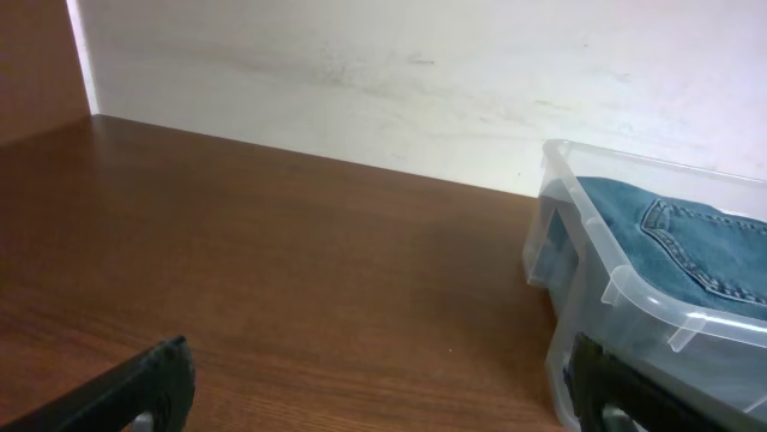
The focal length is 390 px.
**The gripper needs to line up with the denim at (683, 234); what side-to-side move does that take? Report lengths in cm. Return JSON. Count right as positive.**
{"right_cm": 24.8}

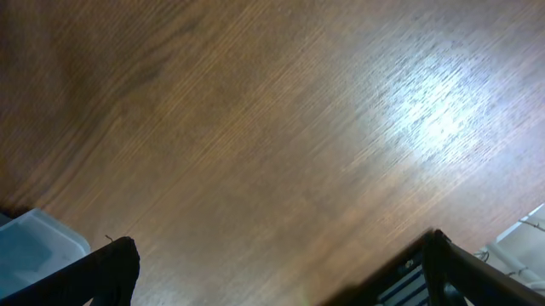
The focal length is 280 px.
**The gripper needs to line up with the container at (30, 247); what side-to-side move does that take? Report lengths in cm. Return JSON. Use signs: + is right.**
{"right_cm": -24.0}

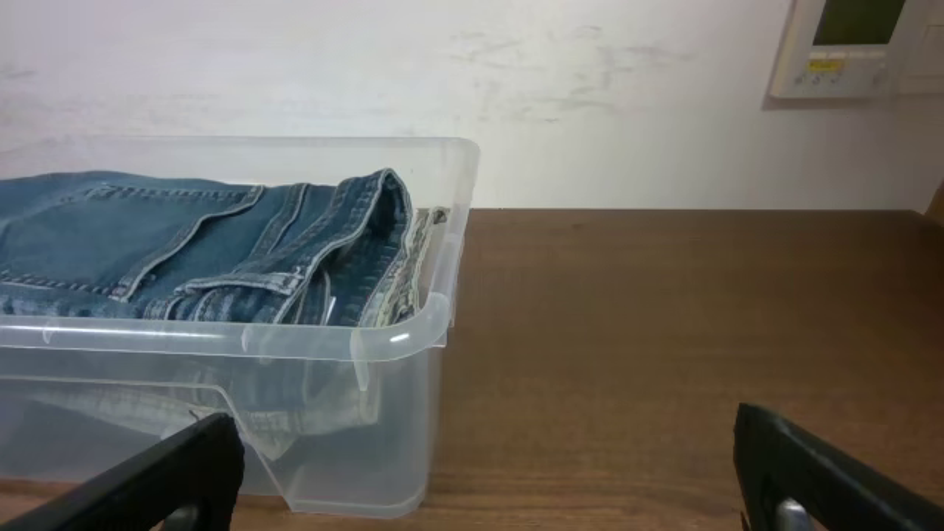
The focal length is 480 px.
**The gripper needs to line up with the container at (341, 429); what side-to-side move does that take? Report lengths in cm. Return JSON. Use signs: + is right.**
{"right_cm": -6.1}

